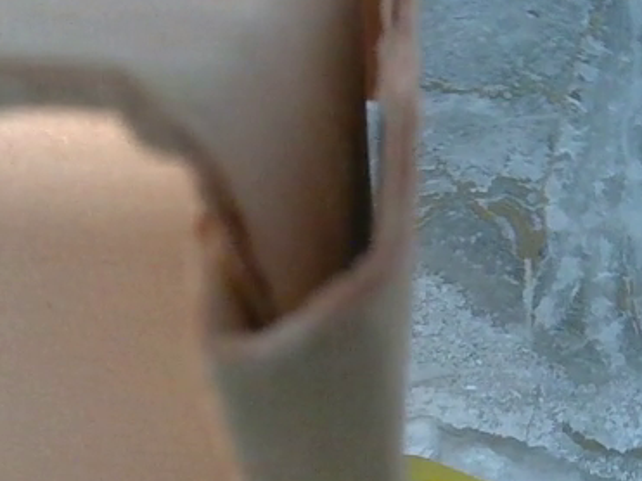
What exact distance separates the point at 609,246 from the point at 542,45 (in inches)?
2.90

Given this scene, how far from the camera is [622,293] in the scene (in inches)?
8.62

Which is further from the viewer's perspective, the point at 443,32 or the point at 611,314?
the point at 443,32

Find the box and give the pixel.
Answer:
[61,295]

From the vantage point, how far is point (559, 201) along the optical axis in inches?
8.92

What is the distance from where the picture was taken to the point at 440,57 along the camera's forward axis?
9.53 inches

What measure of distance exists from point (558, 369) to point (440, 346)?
0.132 ft

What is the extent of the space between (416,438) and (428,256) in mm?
64

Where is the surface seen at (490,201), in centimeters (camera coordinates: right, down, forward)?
(5.9, -1.4, 23.3)

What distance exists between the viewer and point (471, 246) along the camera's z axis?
234 mm

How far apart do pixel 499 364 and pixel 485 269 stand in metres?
0.033

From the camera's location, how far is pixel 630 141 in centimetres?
22.2

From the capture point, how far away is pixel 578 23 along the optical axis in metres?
0.229

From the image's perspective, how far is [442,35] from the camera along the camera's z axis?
243 millimetres

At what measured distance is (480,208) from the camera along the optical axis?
0.768ft

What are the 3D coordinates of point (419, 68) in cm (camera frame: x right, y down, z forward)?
(3.6, -6.3, 24.4)
